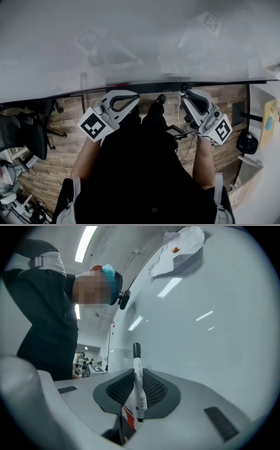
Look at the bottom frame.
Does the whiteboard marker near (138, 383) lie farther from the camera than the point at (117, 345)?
no
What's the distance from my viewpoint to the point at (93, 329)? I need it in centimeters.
approx. 325.2 cm
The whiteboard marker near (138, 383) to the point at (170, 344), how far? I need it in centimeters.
approx. 9.6 cm
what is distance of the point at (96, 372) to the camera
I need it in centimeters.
approx. 22.7 cm
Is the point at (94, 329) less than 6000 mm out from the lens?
yes
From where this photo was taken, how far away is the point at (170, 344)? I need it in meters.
approx. 0.129 m
